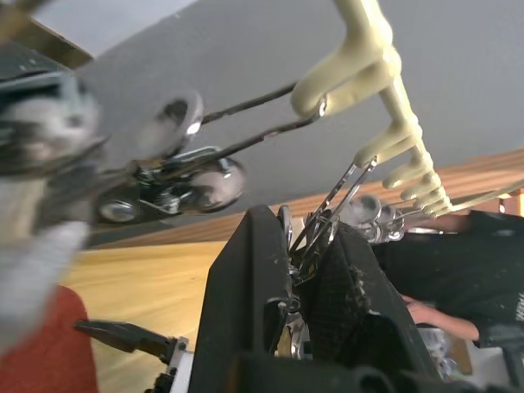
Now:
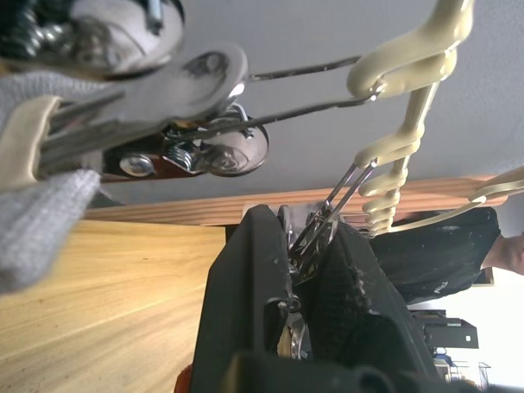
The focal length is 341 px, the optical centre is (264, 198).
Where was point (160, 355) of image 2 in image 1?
hidden
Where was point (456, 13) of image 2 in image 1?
moved
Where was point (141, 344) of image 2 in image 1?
hidden
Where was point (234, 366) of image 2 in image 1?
on the gripper
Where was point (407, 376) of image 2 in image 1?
on the gripper
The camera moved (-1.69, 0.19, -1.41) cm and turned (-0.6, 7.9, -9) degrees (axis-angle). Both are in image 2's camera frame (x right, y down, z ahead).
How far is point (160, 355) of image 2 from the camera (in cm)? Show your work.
Match in image 1: hidden, so can't triangulate
Depth by eye ~ 37.0 cm
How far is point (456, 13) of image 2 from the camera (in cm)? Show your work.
Match in image 1: it moved, so can't triangulate
Depth by eye ~ 7.2 cm
